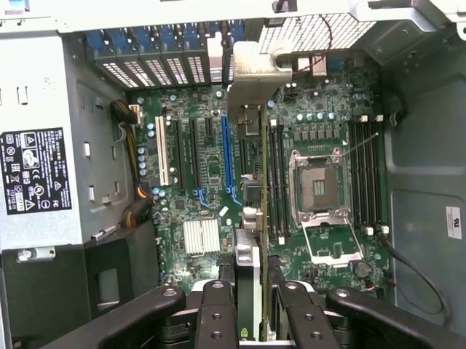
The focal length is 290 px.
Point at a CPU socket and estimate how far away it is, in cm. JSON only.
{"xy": [319, 198], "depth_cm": 37.3}
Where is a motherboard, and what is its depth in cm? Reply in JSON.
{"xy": [199, 170], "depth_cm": 36.7}
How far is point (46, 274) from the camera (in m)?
0.223
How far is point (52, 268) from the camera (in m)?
0.223
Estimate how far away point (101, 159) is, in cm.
27.6
